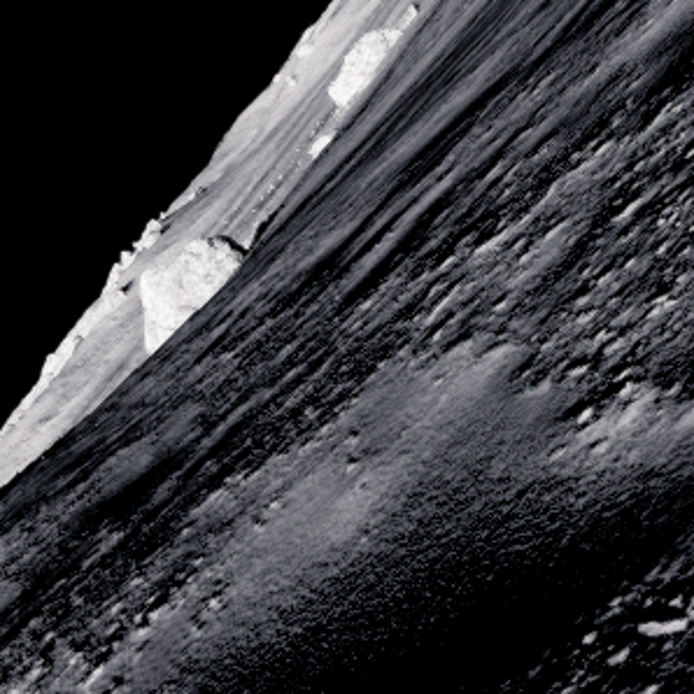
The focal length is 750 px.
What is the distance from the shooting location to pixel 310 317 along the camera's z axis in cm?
499

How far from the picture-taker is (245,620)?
2.00 meters

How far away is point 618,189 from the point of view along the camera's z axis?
90.2 inches

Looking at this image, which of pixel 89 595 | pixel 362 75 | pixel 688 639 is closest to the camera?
pixel 688 639

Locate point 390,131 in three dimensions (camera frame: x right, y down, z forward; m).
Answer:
(0.72, -3.87, 13.22)

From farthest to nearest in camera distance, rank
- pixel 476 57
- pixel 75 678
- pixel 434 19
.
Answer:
pixel 434 19 → pixel 476 57 → pixel 75 678

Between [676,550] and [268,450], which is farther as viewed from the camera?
[268,450]

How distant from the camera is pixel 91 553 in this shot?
14.3 ft

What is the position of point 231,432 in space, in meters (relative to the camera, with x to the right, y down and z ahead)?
(-0.65, 0.46, 4.10)

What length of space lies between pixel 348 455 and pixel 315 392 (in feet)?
3.38

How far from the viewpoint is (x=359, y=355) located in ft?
10.7

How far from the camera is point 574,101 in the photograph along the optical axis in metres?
3.58

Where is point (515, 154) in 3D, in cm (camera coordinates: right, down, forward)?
(82, -96, 372)

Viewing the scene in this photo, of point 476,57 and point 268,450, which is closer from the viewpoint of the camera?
point 268,450

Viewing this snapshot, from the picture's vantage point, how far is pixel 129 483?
17.9 feet

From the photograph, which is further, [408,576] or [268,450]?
[268,450]

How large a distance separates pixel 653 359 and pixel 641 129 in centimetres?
135

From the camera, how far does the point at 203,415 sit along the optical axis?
547 centimetres

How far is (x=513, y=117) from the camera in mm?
4497

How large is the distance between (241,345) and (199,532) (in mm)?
3790

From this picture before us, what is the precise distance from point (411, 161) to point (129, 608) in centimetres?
515

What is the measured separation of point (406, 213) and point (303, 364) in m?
1.54

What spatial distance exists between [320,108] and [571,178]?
78.4 metres
